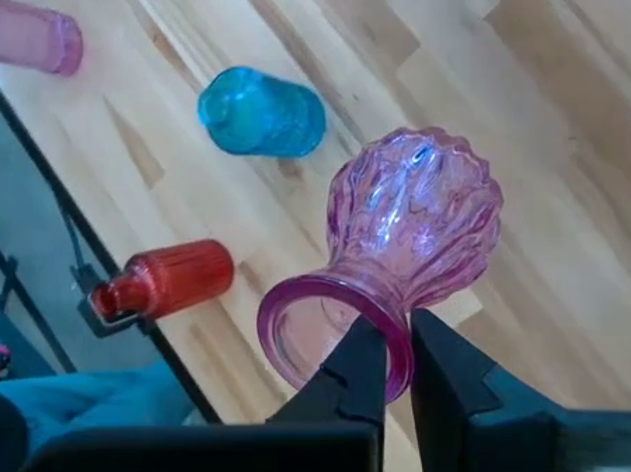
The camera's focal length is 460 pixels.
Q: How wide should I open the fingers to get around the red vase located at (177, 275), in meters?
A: About 0.056 meters
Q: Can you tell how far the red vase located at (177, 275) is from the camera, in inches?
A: About 15.5 inches
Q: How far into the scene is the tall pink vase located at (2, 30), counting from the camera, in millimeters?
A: About 424 millimeters
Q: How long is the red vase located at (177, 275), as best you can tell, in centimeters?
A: About 12.8 centimeters
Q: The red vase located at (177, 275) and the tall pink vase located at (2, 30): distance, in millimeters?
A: About 292 millimeters
